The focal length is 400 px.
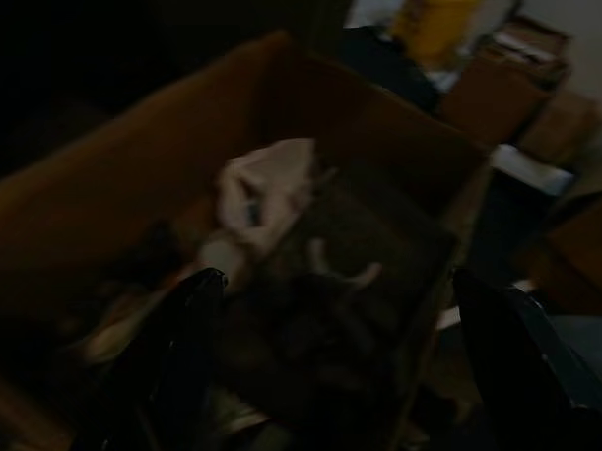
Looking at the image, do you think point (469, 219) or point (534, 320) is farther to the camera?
point (469, 219)

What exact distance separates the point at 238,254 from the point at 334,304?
12.4 centimetres

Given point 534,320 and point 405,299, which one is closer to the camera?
point 534,320

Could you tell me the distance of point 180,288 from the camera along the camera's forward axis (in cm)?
9.4

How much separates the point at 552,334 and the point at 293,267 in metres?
0.293

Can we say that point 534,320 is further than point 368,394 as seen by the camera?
No

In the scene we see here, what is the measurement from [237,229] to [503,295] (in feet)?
1.153

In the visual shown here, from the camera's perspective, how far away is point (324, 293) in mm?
336

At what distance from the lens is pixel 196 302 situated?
9.2 centimetres

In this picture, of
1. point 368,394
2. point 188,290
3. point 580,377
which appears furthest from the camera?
point 368,394

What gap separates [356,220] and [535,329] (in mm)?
319

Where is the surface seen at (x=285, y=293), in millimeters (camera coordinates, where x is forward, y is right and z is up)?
(349, -14, -60)

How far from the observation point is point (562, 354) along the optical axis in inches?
2.78

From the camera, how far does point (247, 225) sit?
427 millimetres

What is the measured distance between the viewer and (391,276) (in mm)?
371

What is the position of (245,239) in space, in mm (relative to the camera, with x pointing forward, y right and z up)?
(409, -56, -15)

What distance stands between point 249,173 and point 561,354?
0.411 meters

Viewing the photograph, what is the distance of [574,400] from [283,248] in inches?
12.15

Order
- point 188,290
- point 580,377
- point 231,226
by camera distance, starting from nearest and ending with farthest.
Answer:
point 580,377 < point 188,290 < point 231,226

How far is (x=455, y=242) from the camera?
1.289ft

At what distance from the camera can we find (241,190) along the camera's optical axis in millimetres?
452

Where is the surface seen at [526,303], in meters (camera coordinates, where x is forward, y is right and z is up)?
(0.082, 0.047, -0.016)

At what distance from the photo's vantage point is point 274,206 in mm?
432
